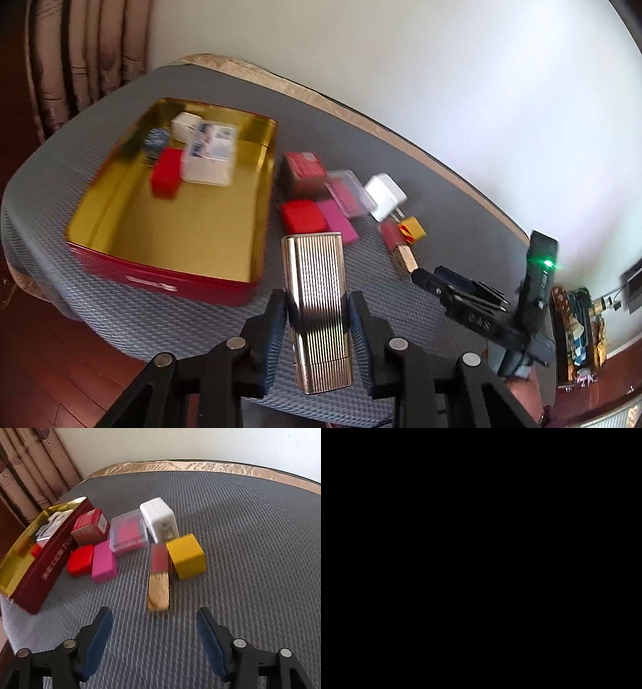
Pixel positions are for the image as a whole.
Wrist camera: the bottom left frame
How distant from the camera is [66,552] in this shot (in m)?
0.237

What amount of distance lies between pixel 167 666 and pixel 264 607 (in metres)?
0.098

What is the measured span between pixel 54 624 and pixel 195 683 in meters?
0.175

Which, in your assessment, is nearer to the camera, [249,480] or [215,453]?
[249,480]

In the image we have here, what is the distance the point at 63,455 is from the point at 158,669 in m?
0.975

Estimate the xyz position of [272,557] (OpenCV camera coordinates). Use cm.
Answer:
(12.1, -0.2, 15.5)

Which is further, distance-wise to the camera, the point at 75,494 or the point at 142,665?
the point at 75,494

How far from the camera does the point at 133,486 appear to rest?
0.371 metres

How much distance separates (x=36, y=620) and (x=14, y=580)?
0.163 m

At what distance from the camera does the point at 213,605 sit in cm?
14.3

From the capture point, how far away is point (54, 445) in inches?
23.35

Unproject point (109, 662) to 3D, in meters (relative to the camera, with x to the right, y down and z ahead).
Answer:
(-0.046, 0.095, 0.129)

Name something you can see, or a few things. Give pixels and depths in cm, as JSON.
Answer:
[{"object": "gold-and-red stick", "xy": [159, 580], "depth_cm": 15.5}]

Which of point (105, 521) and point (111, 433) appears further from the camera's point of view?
point (111, 433)

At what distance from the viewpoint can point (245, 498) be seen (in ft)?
0.767

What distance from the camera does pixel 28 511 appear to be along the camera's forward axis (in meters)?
0.639

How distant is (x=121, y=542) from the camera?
0.206 metres

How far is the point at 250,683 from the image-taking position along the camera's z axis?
45 millimetres
